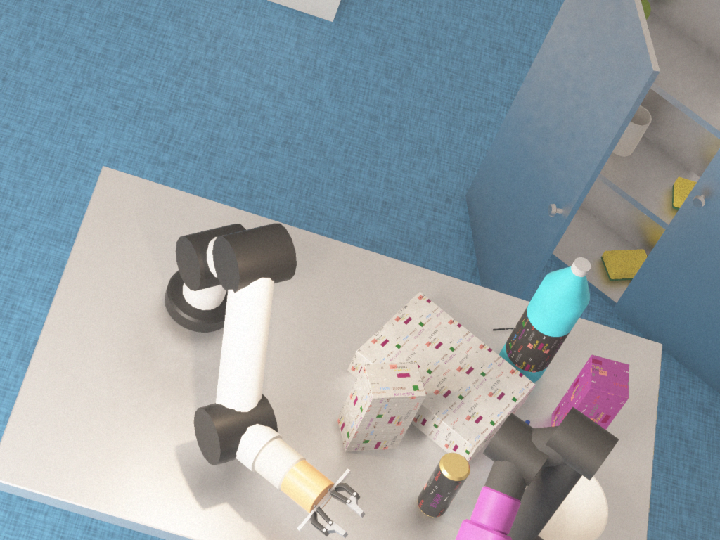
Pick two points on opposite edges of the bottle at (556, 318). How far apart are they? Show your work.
Real size ≈ 8.6 cm
Endpoints: (530, 302), (572, 328)
Size in pixels = √((572 - 530)² + (328 - 302)²) = 49 px
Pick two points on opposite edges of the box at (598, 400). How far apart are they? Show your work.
Real size ≈ 9.6 cm
Endpoints: (572, 383), (617, 413)
Size in pixels = √((617 - 572)² + (413 - 383)²) = 54 px
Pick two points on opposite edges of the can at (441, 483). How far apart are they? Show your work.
Real size ≈ 5.1 cm
Endpoints: (430, 476), (456, 493)
Size in pixels = √((456 - 430)² + (493 - 476)²) = 31 px
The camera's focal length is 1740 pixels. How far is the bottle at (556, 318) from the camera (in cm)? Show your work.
Distance from the camera = focal length · real size / size in pixels = 1740 · 8.6 / 49 = 305.4 cm
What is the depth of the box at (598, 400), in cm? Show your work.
Distance from the camera = focal length · real size / size in pixels = 1740 · 9.6 / 54 = 309.3 cm
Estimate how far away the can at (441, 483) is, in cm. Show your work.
Distance from the camera = focal length · real size / size in pixels = 1740 · 5.1 / 31 = 286.3 cm
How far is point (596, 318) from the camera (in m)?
4.182
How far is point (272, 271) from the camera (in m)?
2.813
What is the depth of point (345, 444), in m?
2.982
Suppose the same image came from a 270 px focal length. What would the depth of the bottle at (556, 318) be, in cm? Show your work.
Distance from the camera = focal length · real size / size in pixels = 270 · 8.6 / 49 = 47.4 cm
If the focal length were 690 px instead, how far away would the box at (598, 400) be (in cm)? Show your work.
Distance from the camera = focal length · real size / size in pixels = 690 · 9.6 / 54 = 122.7 cm
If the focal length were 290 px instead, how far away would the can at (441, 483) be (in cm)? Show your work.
Distance from the camera = focal length · real size / size in pixels = 290 · 5.1 / 31 = 47.7 cm
